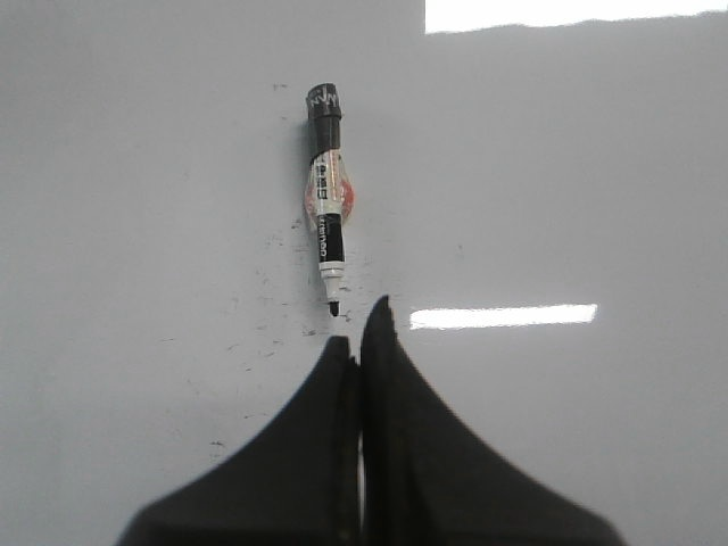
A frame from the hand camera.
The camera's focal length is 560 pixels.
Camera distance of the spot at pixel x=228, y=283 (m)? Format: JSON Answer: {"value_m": 0.339}
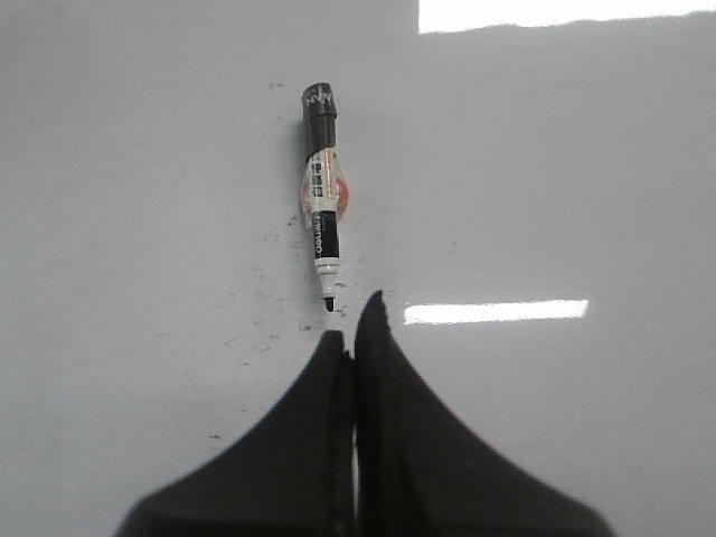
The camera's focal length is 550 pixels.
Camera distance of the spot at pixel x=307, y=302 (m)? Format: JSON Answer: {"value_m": 0.337}
